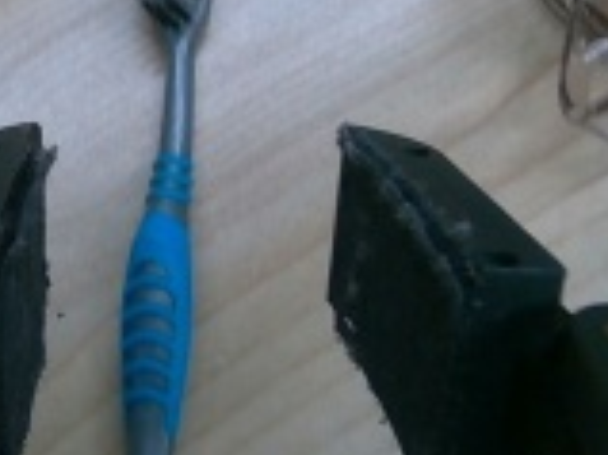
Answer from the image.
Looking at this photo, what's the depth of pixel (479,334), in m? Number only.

0.081

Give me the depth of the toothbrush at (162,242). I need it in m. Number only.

0.147

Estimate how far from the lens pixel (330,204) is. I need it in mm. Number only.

166

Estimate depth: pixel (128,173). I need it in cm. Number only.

16.1

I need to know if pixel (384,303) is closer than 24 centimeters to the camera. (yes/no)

yes

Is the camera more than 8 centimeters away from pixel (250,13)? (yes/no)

yes

